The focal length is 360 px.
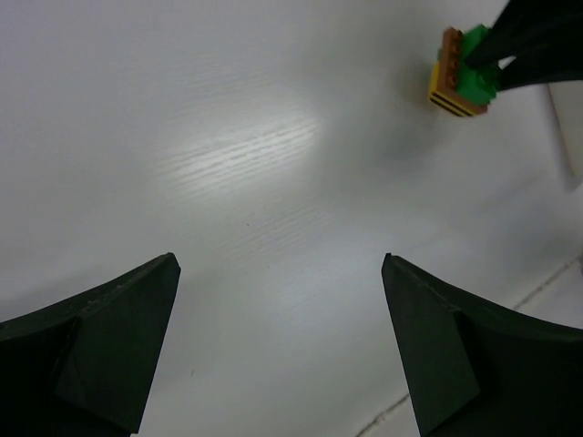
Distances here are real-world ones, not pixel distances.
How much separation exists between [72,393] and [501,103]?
0.496 m

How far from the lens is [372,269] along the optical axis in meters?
0.346

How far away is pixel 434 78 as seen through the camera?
1.092 ft

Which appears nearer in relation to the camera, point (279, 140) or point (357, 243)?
point (279, 140)

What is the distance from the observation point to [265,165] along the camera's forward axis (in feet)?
0.976

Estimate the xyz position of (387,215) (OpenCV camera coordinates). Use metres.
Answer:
(0.092, -0.004, 0.354)

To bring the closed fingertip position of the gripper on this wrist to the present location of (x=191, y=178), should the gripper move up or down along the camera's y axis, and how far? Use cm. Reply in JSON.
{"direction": "up", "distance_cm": 4.9}

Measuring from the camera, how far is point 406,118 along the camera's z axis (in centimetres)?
36.4

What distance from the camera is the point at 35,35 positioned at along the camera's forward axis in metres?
0.228

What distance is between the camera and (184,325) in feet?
0.887

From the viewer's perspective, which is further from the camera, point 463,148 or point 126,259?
point 463,148

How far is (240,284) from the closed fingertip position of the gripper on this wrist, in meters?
0.149

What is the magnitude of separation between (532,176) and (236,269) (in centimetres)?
40.5

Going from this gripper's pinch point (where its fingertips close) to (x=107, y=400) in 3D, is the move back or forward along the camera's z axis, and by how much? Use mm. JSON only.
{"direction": "back", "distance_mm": 54}

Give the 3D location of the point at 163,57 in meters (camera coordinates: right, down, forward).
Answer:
(-0.097, -0.119, 0.262)

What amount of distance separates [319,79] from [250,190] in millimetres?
120

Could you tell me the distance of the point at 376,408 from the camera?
35.0 centimetres

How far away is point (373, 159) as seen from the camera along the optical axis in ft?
1.134

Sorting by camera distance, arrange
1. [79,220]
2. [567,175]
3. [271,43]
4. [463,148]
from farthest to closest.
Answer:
1. [567,175]
2. [463,148]
3. [271,43]
4. [79,220]

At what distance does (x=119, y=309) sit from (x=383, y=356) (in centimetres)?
30.8

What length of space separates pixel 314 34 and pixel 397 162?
0.144m

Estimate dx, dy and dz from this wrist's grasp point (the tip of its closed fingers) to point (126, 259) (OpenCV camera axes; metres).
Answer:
(-0.113, 0.011, 0.103)

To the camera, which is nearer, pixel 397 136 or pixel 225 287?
pixel 225 287

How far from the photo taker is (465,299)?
0.094 meters

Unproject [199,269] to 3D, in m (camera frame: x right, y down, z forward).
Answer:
(-0.073, 0.039, 0.275)

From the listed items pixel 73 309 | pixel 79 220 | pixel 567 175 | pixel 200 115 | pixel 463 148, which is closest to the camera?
pixel 73 309

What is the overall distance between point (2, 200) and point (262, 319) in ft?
0.651
